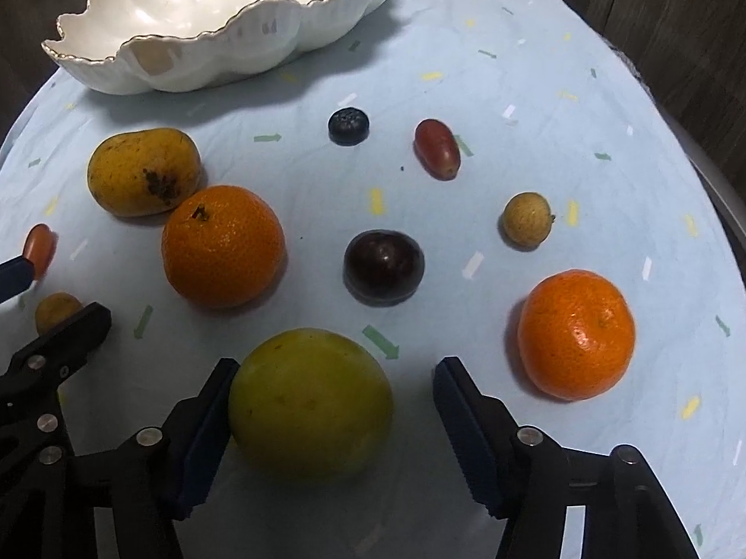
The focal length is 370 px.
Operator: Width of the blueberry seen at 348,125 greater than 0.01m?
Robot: yes
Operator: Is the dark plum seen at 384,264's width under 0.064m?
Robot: yes
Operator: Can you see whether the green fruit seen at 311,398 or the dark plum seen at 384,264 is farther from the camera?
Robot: the dark plum
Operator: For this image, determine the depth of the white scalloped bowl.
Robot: 0.266m
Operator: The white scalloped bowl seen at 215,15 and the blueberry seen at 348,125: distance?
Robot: 0.223m
